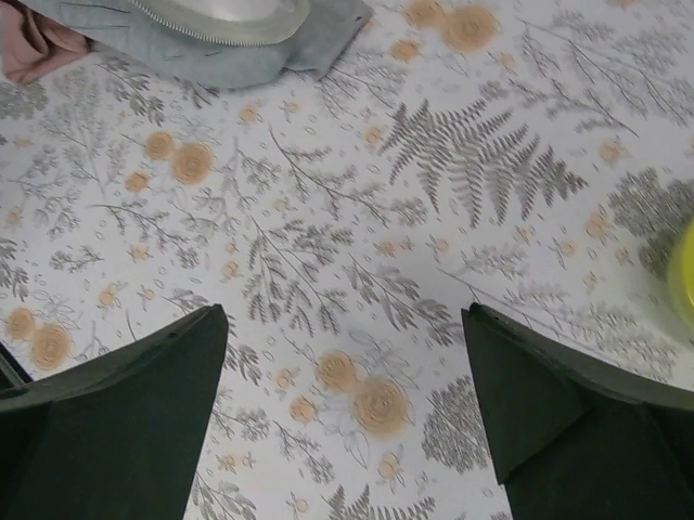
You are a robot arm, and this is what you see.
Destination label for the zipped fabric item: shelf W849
Figure out whether pixel 125,216 or pixel 307,503 is nearer the camera. Reply in plain English.

Depth-wise, of pixel 307,503 and pixel 125,216, the nearer is pixel 307,503.

Can you tell how far pixel 306,375 is from the camera? Reply in plain English.

From where the picture was taken, pixel 306,375 is about 31.8 centimeters away.

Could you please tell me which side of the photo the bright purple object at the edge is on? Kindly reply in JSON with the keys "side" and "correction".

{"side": "right", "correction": "The object at the edge is bright yellow-green, not purple."}

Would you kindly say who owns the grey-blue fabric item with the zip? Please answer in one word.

Unknown

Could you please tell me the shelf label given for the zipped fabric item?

The zipped fabric item should go to shelf W849.

Is pixel 638,480 or is pixel 342,286 the farther one from the camera? Reply in plain English.

Between pixel 638,480 and pixel 342,286, the more distant from the lens is pixel 342,286.

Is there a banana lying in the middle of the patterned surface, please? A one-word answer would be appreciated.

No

Distance of the table at 325,217 from the lens? Reply in plain English.

The z-distance from the camera to the table at 325,217 is 34.0 centimeters.

